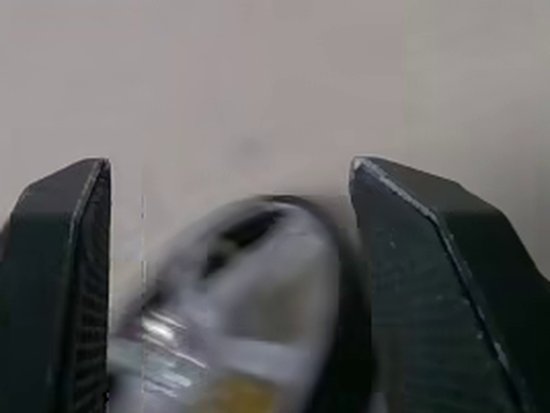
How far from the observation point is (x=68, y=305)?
6.7 cm

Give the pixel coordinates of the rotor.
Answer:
[232,372]

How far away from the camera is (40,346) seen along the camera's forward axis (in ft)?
0.209

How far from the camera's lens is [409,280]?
87 mm

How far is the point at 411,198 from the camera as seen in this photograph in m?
0.085

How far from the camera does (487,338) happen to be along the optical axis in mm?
71

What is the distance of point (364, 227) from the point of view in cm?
10.2
